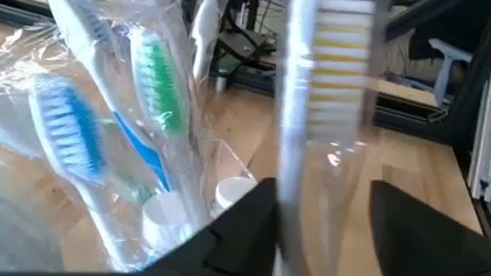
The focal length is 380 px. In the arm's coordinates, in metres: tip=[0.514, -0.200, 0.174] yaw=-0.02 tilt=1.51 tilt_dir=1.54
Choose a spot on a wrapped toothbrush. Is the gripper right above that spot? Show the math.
Wrapped toothbrush: at (320, 97)
Spot straight below the gripper: (322, 200)
Gap right in the picture ≈ -0.011 m
Gap up in the picture ≈ -0.004 m
Picture right, in the arm's axes = (cos(yaw), sin(yaw)) = (cos(-0.02), sin(-0.02)) = (1.000, -0.020)
Picture up, in the arm's axes = (-sin(yaw), cos(yaw)) = (0.020, 1.000)
Move = gap right · picture right + gap up · picture up = -0.011 · (1.000, -0.020) + (-0.004) · (0.020, 1.000) = (-0.011, -0.004) m
Target = tip + move = (0.514, -0.200) + (-0.011, -0.004) = (0.503, -0.204) m
Length of the move = √((-0.011)² + (-0.004)²) = 0.012 m
Lined up (within 0.02 m)? 0.012 < 0.02, so yes
